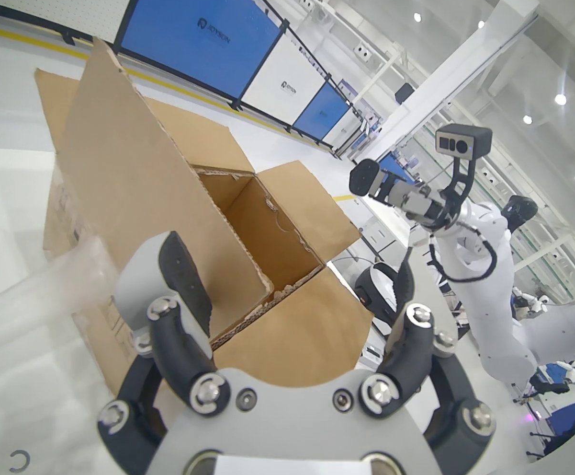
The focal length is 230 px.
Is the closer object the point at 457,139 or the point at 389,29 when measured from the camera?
the point at 457,139

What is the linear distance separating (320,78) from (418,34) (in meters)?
3.327

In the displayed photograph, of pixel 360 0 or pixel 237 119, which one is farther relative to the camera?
pixel 360 0

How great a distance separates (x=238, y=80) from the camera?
107.16 inches

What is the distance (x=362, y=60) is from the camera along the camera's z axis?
17.120 ft

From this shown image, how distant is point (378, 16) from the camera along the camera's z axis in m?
4.803

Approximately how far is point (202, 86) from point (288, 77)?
4.202 ft

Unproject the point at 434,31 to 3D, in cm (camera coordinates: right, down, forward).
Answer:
(317.6, -449.6, 451.6)

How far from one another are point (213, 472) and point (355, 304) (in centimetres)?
36.4

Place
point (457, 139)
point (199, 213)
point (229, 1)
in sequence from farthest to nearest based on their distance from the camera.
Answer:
point (229, 1) > point (457, 139) > point (199, 213)

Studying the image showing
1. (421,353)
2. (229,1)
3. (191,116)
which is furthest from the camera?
(229,1)

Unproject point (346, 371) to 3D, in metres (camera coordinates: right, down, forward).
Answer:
(0.069, 0.156, 0.260)

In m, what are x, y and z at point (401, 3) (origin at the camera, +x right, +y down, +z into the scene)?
(2.493, -5.172, 4.557)

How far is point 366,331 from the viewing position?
1.111 feet

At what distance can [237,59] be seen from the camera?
247.8 centimetres

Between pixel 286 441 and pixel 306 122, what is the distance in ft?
15.535

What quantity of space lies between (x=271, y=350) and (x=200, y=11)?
2.762 meters

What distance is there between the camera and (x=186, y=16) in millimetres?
1867

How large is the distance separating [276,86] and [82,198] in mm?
3589

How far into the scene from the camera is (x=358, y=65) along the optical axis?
527.4 centimetres

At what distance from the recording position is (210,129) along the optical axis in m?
0.420

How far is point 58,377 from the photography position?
0.749ft
